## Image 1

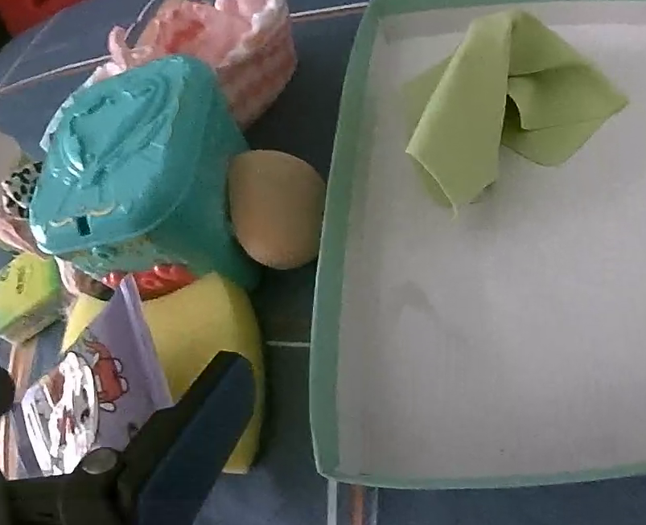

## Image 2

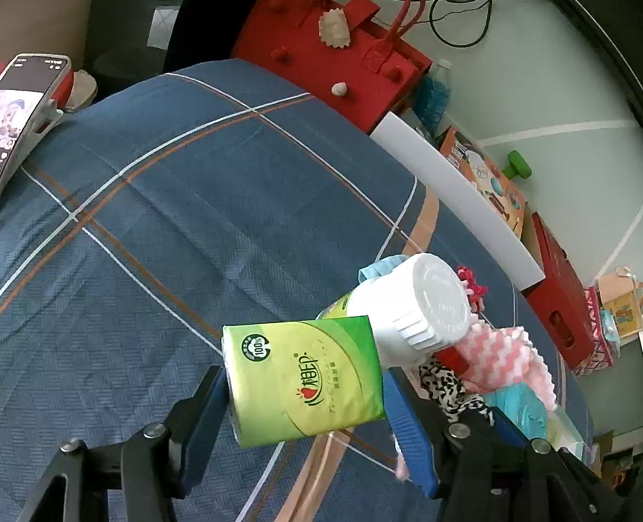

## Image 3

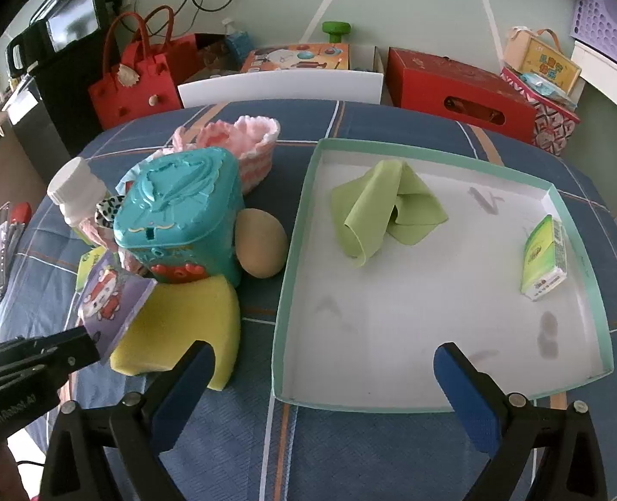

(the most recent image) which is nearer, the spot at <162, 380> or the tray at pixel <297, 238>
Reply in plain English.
It's the spot at <162, 380>.
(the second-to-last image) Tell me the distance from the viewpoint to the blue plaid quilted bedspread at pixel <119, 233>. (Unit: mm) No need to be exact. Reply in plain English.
That's 166 mm.
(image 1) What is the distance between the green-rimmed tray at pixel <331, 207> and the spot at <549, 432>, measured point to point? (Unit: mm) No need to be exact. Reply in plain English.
114 mm
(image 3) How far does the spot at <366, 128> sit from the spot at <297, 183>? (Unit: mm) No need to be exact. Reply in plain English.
Around 143 mm, point to point.
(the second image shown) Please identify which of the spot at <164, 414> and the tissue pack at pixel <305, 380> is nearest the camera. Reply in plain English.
The tissue pack at pixel <305, 380> is nearer.
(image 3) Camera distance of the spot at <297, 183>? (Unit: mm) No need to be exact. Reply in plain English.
Its depth is about 257 mm.
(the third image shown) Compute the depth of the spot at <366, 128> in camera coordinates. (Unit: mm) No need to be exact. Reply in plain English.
318 mm or so.
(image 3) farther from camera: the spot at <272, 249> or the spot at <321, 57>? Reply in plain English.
The spot at <321, 57> sits farther back.
